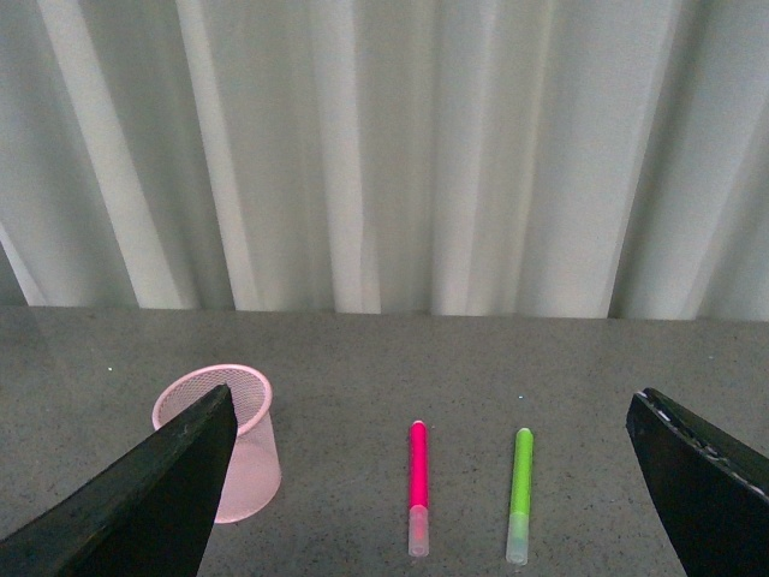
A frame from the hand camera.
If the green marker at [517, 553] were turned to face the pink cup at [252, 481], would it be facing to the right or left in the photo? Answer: left
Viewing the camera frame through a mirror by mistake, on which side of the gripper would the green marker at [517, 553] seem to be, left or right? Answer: left
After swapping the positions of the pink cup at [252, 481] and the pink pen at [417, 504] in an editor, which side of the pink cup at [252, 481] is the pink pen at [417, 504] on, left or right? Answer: left
